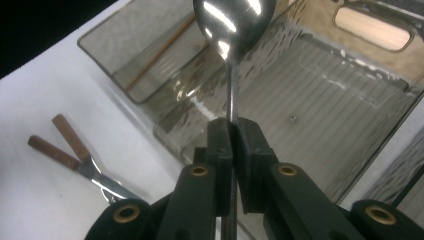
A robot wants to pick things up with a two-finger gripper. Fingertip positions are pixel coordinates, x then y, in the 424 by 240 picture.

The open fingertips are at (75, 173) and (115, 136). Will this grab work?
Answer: No

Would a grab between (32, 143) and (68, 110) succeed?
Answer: No

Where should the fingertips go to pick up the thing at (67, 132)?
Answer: [[47, 167], [86, 132]]

